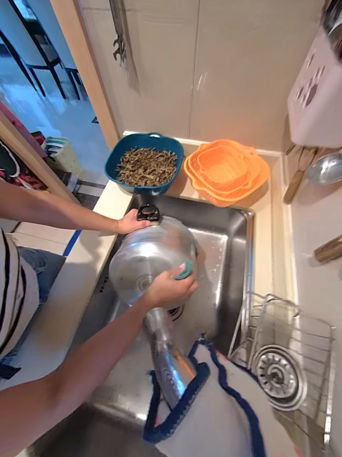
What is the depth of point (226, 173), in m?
0.498
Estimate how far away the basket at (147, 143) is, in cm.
57.4
